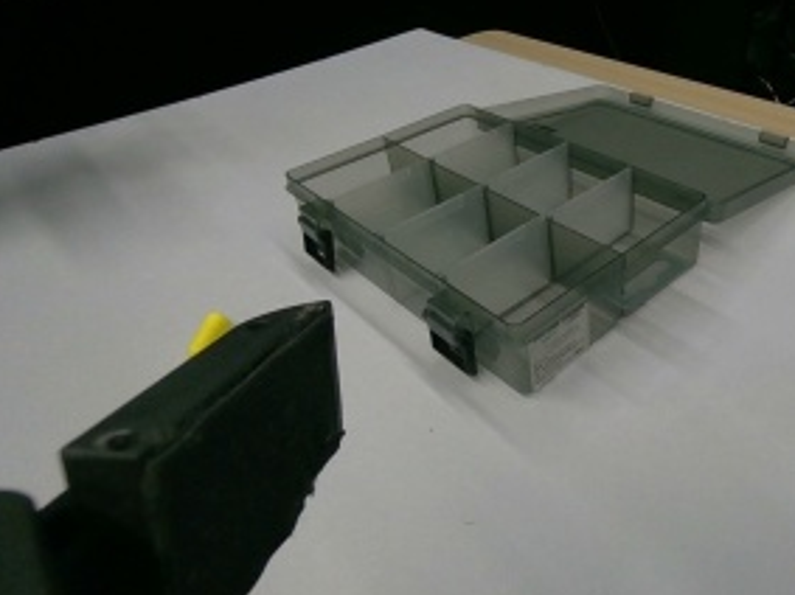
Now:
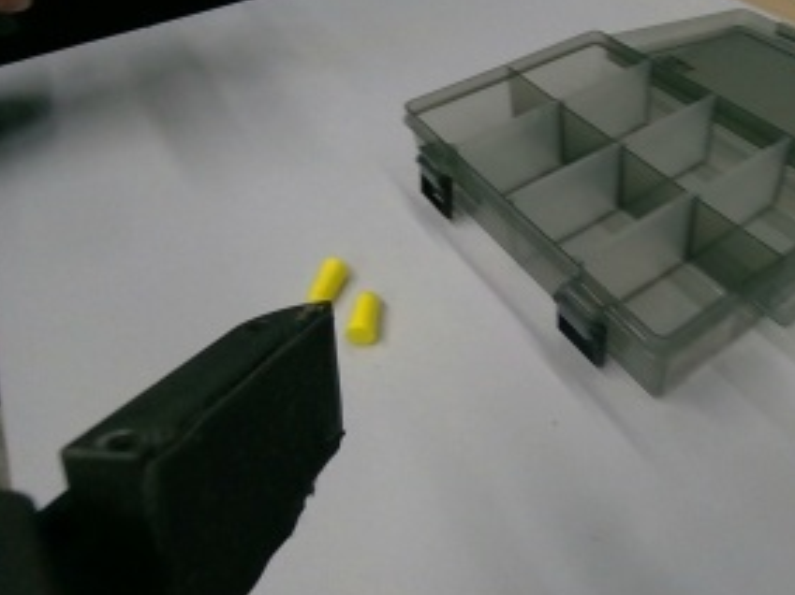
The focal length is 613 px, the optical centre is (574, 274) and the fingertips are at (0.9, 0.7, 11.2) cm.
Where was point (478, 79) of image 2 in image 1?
[357, 149]
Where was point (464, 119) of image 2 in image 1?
[345, 182]
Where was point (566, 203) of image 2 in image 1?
[437, 240]
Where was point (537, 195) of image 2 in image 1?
[408, 232]
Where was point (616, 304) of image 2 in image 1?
[474, 305]
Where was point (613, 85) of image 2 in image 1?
[478, 143]
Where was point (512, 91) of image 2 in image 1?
[390, 158]
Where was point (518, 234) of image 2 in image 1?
[390, 267]
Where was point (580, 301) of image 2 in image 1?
[445, 314]
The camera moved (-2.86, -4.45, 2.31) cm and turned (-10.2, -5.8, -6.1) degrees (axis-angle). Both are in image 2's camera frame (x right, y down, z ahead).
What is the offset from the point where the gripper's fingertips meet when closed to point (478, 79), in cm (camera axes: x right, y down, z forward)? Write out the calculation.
Match in image 1: (357, 149)
Lens distortion: small
With the camera's turn undone = (357, 149) rotated by (10.2, 5.8, 6.1) degrees = (435, 15)
Shift in y = 15 - 79 = -64 px
Pixels from centre = 15 - 274 = -259 px
Depth = (focal length · move down - pixels from centre · move ahead) / shift = (613 · (-4.45) - (-259) · 2.31) / (-64) = (-2727.85 - (-598.29)) / (-64) = -2129.56 / (-64) = 33.3 cm
Right of the camera = (x - centre x) · depth / focal length = (478 - 574) · 33.3 / 613 = -5.2 cm
Down from the camera = (y - centre y) · depth / focal length = (79 - 274) · 33.3 / 613 = -10.6 cm
Offset = (right, down, depth) - fingertips = (-5.2, -10.6, 33.3) - (0.9, 0.7, 11.2) = (-6.1, -11.3, 22.1) cm
Would closing now pinch that exact spot? no
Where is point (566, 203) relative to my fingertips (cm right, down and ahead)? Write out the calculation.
Match in image 1: (437, 240)
Lens distortion: small
With the camera's turn undone = (437, 240) rotated by (10.2, 5.8, 6.1) degrees = (508, 119)
Shift in y = 119 - 203 = -84 px
Pixels from centre = 119 - 274 = -155 px
Depth = (focal length · move down - pixels from centre · move ahead) / shift = (613 · (-4.45) - (-155) · 2.31) / (-84) = (-2727.85 - (-358.05)) / (-84) = -2369.8 / (-84) = 28.2 cm
Right of the camera = (x - centre x) · depth / focal length = (566 - 574) · 28.2 / 613 = -0.4 cm
Down from the camera = (y - centre y) · depth / focal length = (203 - 274) · 28.2 / 613 = -3.3 cm
Offset = (right, down, depth) - fingertips = (-0.4, -3.3, 28.2) - (0.9, 0.7, 11.2) = (-1.3, -4.0, 17.0) cm
Would closing now pinch that exact spot? no
